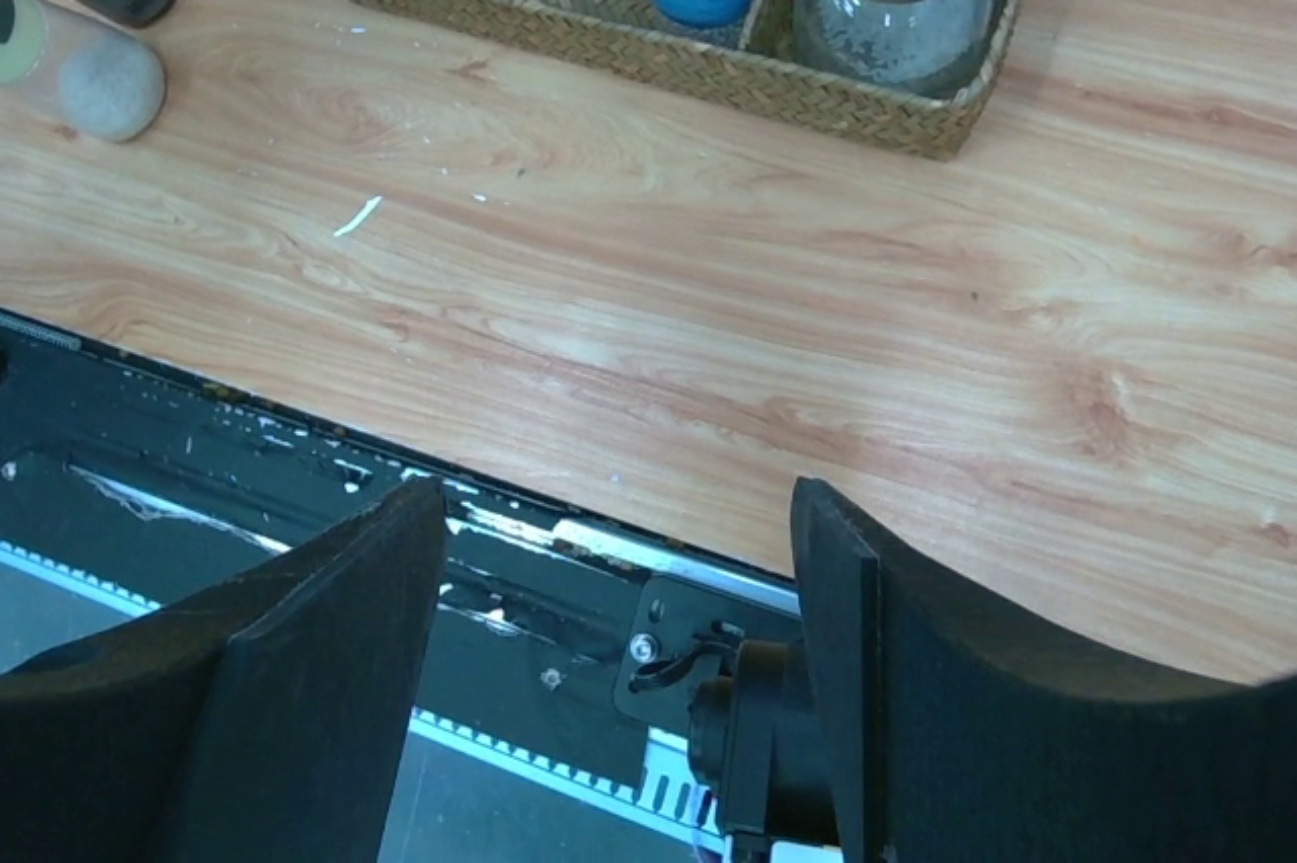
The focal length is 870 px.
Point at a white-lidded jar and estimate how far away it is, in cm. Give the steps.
Position in the image: (82, 71)
Edge pixels: (14, 89), (56, 6)
Size in pixels = √((56 − 14)² + (89 − 6)²) = 93 px
Physical size ≈ 4.8 cm
Distance from the camera = focal length × physical size ÷ size in pixels = 870 × 4.8 ÷ 93 = 44.9 cm
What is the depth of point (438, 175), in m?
0.467
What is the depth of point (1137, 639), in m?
0.376
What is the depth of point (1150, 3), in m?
0.395
